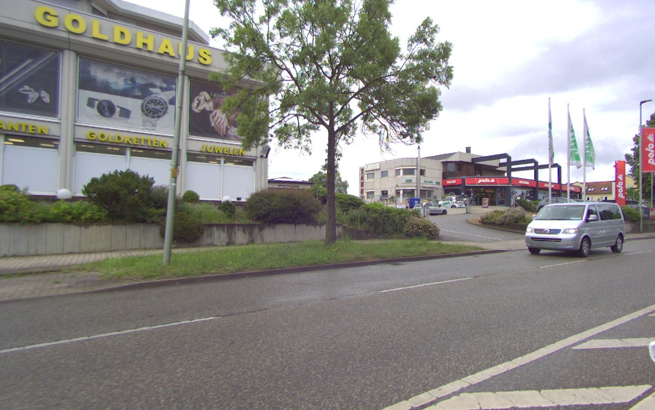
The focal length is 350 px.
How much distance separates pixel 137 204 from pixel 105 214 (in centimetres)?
145

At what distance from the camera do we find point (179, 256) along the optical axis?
388 inches

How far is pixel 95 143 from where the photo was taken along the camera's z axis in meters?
18.2

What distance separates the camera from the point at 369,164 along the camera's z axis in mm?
55084

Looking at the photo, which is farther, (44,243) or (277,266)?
(44,243)

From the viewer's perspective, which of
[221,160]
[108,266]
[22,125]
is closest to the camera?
[108,266]

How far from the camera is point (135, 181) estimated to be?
14.1m

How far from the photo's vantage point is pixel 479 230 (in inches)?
868

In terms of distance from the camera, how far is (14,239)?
12081 mm

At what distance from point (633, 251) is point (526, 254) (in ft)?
14.9

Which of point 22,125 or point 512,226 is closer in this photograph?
point 22,125

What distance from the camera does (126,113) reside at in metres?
18.8

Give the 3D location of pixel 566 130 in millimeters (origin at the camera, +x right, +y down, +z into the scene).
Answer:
(17089, -5089, 25391)

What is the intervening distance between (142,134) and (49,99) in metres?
4.22

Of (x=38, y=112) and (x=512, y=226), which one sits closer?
(x=38, y=112)

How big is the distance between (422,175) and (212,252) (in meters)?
43.9

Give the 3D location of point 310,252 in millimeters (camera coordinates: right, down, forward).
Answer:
(-500, 1357, 10495)

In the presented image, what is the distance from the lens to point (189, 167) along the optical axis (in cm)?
2079

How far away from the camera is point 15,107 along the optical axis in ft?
53.9

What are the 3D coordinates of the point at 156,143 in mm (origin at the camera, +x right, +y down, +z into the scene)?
(-9528, -3316, 19555)

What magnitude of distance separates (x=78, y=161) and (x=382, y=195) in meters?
33.6

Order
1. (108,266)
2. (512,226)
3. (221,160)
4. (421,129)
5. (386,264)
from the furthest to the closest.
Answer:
(512,226) → (221,160) → (421,129) → (386,264) → (108,266)

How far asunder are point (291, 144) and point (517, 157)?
49.7 metres
